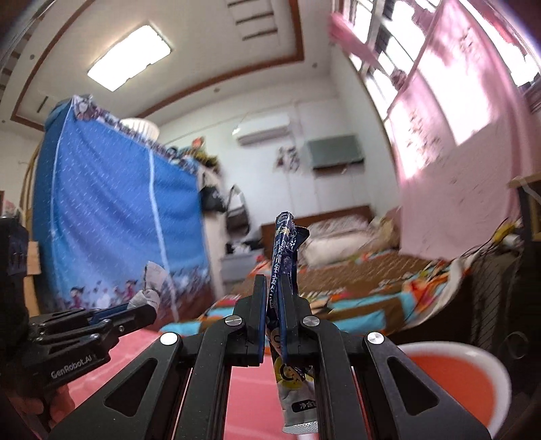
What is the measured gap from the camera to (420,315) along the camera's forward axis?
45.2cm

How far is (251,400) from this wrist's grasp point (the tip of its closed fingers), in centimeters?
19.5

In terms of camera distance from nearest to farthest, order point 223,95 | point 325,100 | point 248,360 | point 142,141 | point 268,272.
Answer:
1. point 248,360
2. point 142,141
3. point 268,272
4. point 325,100
5. point 223,95

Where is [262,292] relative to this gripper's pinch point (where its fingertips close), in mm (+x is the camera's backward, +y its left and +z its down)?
(32, 4, -4)

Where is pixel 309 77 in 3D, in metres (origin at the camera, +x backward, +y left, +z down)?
(-2.688, -0.658, -2.401)

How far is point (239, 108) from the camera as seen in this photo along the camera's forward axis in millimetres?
2900

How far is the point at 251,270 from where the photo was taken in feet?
7.231

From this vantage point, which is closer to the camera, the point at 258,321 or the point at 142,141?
the point at 258,321

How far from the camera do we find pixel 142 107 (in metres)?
2.665

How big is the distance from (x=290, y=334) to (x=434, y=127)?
56.34 inches

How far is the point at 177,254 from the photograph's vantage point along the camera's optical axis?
1.446m

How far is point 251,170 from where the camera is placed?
279.3 cm

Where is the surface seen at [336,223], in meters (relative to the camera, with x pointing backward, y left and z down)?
(-2.074, -0.700, -0.025)

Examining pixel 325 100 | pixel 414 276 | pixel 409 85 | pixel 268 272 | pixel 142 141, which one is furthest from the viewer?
pixel 325 100

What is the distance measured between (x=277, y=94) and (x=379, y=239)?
8.438 ft

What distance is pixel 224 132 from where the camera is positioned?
292.3 cm

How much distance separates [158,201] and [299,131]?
2.152m

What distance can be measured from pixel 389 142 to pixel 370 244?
989 millimetres

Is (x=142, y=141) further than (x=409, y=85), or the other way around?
(x=142, y=141)

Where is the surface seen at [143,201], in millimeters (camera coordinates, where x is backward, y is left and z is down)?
(-1188, 823, -165)

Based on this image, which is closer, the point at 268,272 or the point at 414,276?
the point at 414,276

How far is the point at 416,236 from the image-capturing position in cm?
127.8

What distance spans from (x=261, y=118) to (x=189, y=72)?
136.0 centimetres

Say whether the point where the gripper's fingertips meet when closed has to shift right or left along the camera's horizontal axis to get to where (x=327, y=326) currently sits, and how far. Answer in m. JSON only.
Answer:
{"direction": "right", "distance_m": 0.022}

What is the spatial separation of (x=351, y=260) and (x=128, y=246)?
1696 mm

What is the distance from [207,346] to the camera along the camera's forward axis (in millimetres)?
63

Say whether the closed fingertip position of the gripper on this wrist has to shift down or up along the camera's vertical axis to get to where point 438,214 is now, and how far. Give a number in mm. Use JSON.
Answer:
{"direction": "up", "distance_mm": 115}
